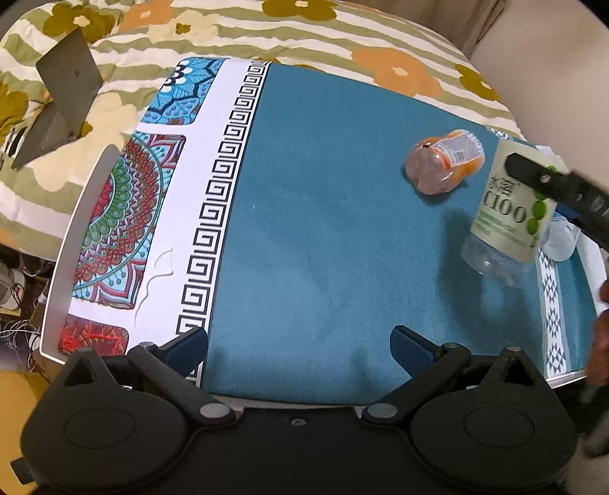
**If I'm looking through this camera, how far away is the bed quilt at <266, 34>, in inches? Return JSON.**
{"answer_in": 25.3}

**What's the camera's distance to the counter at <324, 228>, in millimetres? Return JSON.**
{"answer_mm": 253}

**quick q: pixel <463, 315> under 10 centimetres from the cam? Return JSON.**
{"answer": false}

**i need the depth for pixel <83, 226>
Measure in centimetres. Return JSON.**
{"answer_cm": 19.3}

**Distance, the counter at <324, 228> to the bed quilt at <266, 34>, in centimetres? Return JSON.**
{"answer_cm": 77.3}

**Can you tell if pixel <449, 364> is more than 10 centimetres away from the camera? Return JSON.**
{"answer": false}

